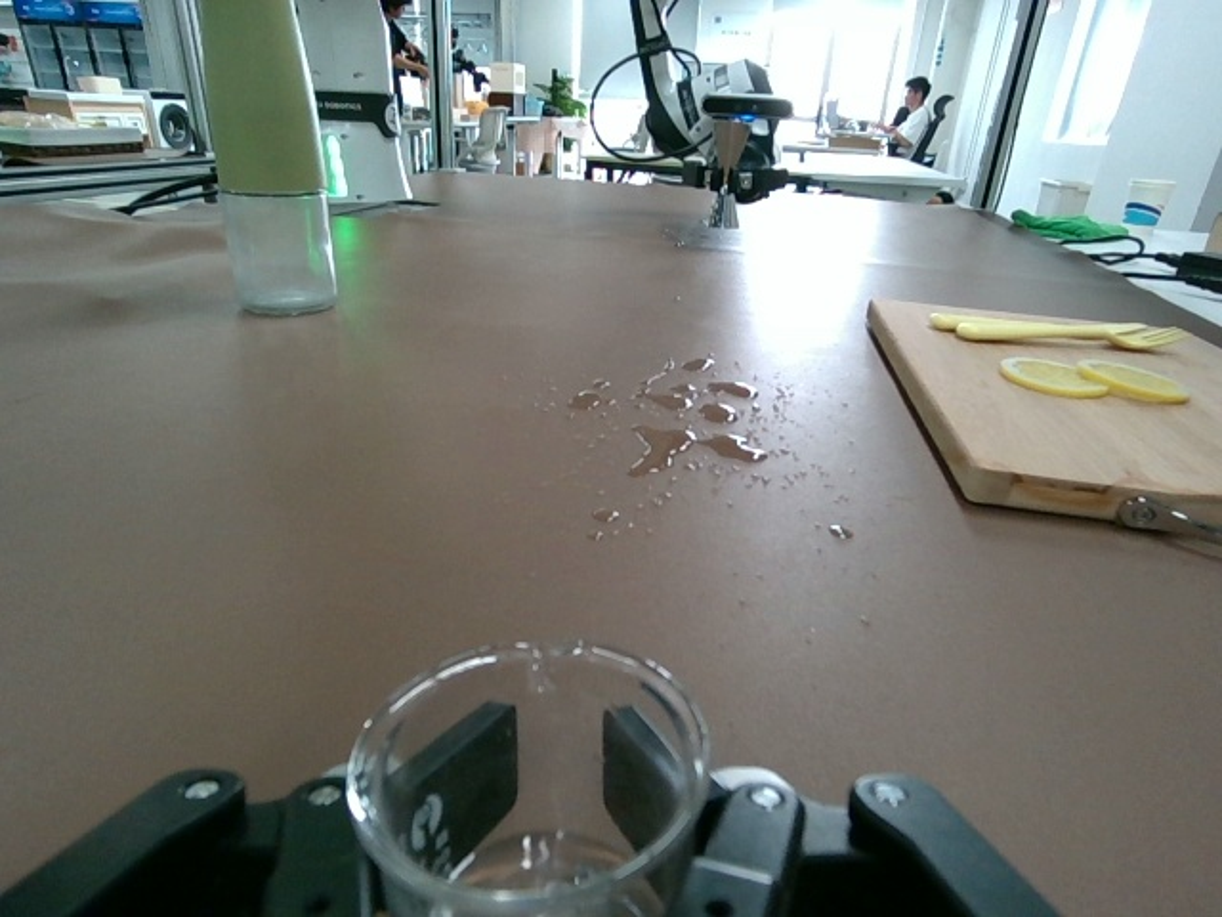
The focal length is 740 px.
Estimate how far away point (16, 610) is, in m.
0.22
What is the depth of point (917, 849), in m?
0.09
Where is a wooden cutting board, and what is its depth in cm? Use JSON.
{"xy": [1020, 447], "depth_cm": 33.1}
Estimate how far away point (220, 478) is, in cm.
30.6
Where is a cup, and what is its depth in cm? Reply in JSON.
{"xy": [527, 778], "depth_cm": 14.6}
